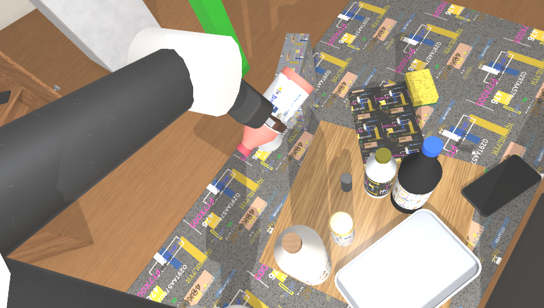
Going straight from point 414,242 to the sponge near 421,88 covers 393mm.
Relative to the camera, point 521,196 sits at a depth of 773mm.
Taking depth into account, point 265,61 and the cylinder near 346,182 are 1544mm apart.
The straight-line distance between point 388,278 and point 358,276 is 64mm.
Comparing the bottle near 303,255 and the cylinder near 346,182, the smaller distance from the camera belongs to the bottle.
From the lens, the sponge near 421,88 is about 894mm away.
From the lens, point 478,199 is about 781mm away.
